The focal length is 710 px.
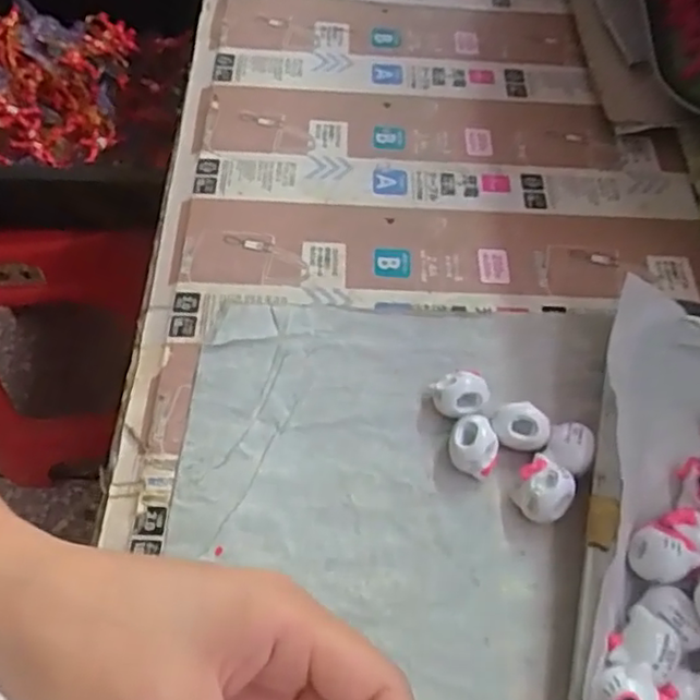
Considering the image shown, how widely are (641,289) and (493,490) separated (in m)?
0.122

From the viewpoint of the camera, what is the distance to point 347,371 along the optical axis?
347mm

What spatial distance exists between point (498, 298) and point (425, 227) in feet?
0.197

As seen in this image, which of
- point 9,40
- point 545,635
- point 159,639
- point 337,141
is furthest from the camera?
point 9,40

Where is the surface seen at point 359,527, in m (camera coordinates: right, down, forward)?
(0.004, 0.077, 0.307)

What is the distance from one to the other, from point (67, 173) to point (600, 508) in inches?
20.99

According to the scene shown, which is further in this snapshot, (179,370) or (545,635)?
(179,370)

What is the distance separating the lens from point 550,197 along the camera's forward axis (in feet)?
1.360

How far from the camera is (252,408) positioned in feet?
1.101

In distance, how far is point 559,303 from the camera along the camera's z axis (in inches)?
14.79

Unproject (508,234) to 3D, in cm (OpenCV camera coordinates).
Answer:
(9.0, -6.5, 40.2)

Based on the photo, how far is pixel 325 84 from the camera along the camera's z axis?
460 mm

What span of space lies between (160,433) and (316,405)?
7.3 centimetres

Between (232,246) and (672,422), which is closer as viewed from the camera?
(672,422)

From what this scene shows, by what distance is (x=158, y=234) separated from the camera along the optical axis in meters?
0.400

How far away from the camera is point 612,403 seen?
1.029ft

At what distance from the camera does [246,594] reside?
187 millimetres

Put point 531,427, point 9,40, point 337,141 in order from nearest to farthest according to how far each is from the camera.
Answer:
point 531,427
point 337,141
point 9,40

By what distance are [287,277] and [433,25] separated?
0.240 metres

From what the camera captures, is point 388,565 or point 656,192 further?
point 656,192

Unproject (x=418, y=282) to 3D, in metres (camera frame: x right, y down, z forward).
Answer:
(0.037, -0.036, 0.379)

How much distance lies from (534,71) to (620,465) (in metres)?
0.296

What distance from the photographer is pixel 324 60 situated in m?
0.475
